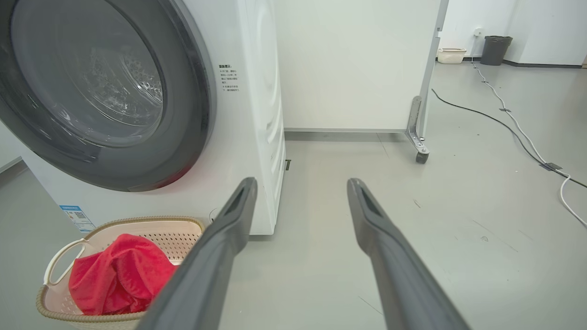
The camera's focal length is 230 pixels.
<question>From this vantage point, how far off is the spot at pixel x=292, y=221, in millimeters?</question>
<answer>Estimated at 700 mm.</answer>
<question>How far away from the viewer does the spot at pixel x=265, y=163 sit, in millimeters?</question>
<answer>Roughly 525 mm from the viewpoint.</answer>
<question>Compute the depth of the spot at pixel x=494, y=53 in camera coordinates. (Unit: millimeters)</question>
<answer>Somewhere near 2349 mm.</answer>
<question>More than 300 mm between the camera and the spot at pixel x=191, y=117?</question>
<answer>yes</answer>
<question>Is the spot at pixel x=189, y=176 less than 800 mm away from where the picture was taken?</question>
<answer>yes</answer>
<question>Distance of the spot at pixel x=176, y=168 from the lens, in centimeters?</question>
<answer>Around 45.0 cm.</answer>
